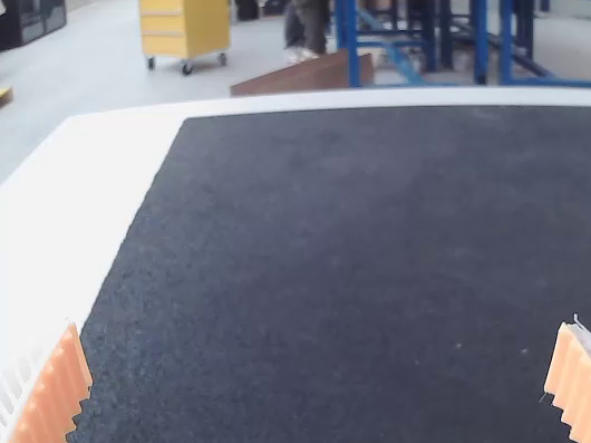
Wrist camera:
(1) whether the surface at [155, 230] is farther from the viewer than the surface at [403, 47]
Answer yes or no.
Solution: no
(2) Find the distance between the surface at [328, 64] and the camera. Use cm.
Solution: roughly 308cm
(3) Tell me the distance from the viewpoint to the surface at [473, 133]. Use cm.
Solution: roughly 82cm
(4) From the camera's point of view, which is nearer: the surface at [222, 153] or the surface at [50, 354]?
Solution: the surface at [50, 354]
